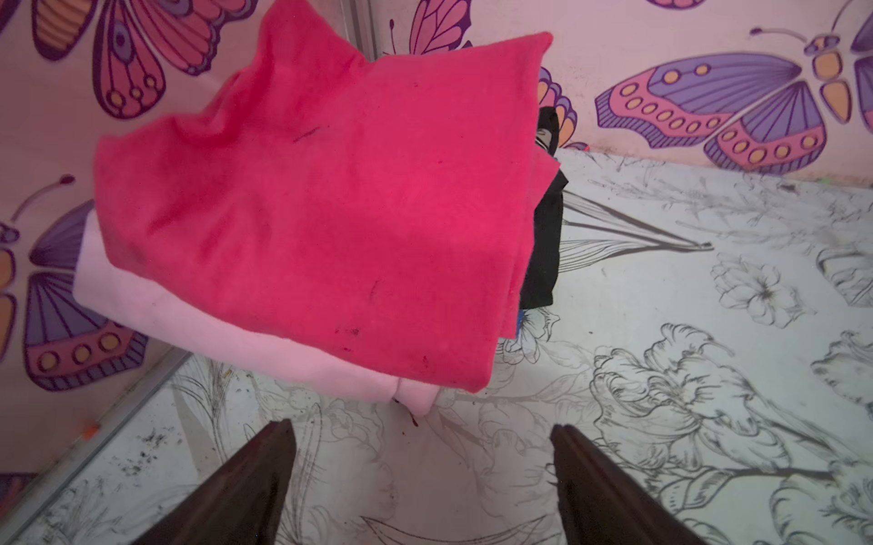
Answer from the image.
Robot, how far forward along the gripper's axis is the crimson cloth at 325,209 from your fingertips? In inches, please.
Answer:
3.7 in
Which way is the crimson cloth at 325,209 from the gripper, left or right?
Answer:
left
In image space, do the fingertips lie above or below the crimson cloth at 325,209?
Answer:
below
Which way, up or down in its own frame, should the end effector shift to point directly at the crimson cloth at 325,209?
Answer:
up
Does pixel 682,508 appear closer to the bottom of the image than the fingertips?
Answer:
yes
